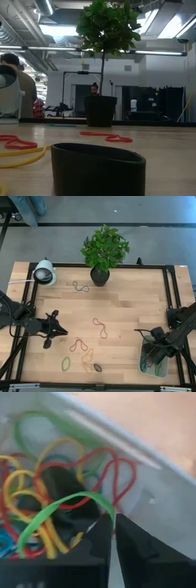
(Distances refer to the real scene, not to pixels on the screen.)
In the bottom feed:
<question>How far apart, point to point, are the point at (151, 428) and the point at (71, 470)?</question>
<answer>3 inches</answer>
<question>Is the point at (118, 574) at less than 13 inches from the camera? True or false?</question>
<answer>true</answer>
<question>How far do you reckon the point at (79, 430) is from the point at (56, 541)?</question>
<answer>3 inches</answer>
<question>What's the camera's distance to the point at (125, 503)?</question>
<answer>7 inches</answer>
<question>Which is closest to the camera between the point at (79, 430) and the point at (56, 541)?</question>
<answer>the point at (56, 541)</answer>
